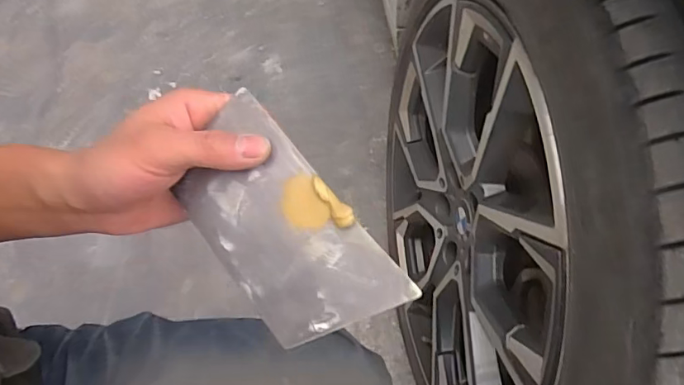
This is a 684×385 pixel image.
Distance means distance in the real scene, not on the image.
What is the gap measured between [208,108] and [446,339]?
0.488 metres

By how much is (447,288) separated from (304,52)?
80.9 centimetres

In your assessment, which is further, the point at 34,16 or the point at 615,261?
the point at 34,16

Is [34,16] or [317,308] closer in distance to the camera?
[317,308]

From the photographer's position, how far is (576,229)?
1.097 feet

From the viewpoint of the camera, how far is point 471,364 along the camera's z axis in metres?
0.563

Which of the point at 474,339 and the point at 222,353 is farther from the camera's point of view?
the point at 474,339

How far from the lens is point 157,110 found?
0.899 feet

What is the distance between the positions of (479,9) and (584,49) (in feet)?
0.593

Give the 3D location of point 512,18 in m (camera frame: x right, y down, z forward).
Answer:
(0.138, -0.141, 0.411)

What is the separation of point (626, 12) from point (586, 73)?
4.4cm

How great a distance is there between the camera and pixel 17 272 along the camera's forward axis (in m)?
0.869

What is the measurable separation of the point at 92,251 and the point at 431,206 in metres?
0.601

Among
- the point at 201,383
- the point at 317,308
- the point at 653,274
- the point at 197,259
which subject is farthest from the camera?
the point at 197,259

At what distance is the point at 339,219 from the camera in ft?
0.799

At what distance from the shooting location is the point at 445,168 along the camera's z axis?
0.626 meters

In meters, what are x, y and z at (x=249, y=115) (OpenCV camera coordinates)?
(-0.050, -0.042, 0.274)

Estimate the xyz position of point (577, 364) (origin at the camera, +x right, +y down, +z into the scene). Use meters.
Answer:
(0.165, 0.121, 0.355)

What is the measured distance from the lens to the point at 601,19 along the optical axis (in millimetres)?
326

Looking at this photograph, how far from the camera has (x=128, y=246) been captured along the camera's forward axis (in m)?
0.896

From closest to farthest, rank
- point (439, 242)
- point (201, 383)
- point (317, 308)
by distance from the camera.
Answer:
point (317, 308), point (201, 383), point (439, 242)

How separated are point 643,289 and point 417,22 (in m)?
0.468

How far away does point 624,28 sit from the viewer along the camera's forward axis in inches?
12.44
